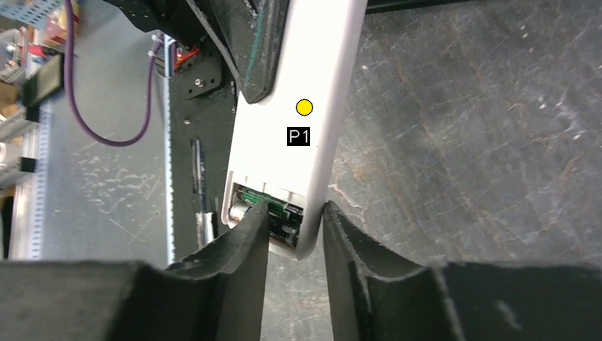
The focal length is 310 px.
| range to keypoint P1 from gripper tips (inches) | 1.9 |
